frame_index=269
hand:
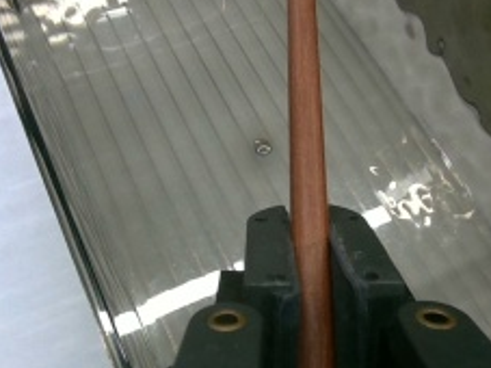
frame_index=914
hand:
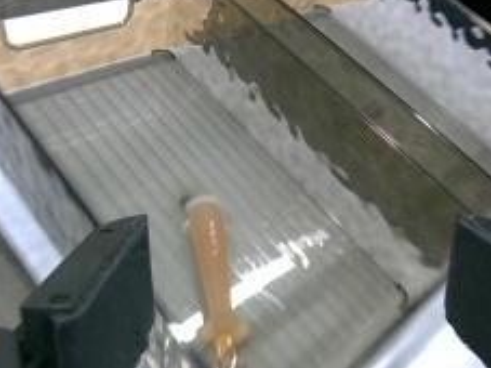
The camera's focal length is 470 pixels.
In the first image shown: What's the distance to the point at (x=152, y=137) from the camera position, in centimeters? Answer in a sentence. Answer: The distance between the lens and the point at (x=152, y=137) is 20.7 centimetres.
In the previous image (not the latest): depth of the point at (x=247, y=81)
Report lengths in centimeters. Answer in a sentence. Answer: The point at (x=247, y=81) has a depth from the camera of 22.3 centimetres.
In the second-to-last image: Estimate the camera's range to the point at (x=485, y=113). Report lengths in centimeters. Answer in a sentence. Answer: Judging by eye, the point at (x=485, y=113) is 17.8 centimetres from the camera.
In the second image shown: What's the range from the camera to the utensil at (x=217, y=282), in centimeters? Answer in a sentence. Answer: The utensil at (x=217, y=282) has a depth from the camera of 24.5 centimetres.
